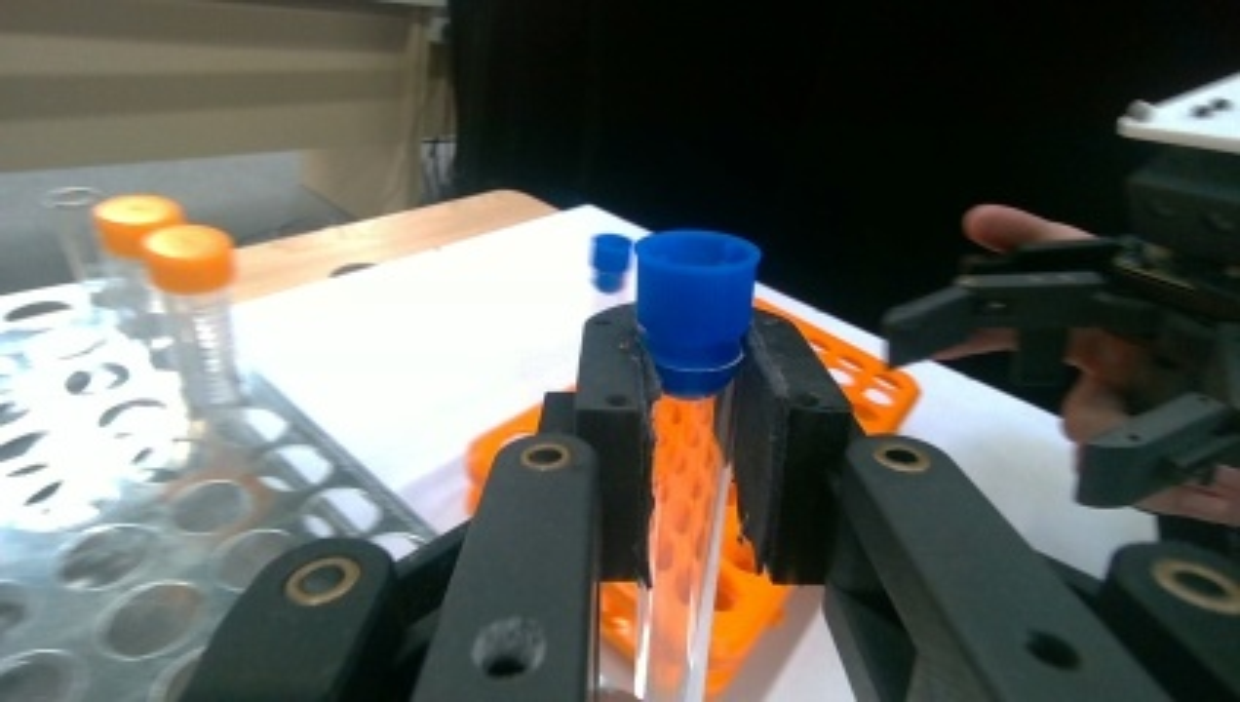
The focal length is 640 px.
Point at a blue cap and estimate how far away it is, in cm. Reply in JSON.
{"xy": [700, 343], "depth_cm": 9.2}
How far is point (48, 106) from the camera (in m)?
1.160
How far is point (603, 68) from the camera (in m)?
1.314
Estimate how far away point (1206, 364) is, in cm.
20.5
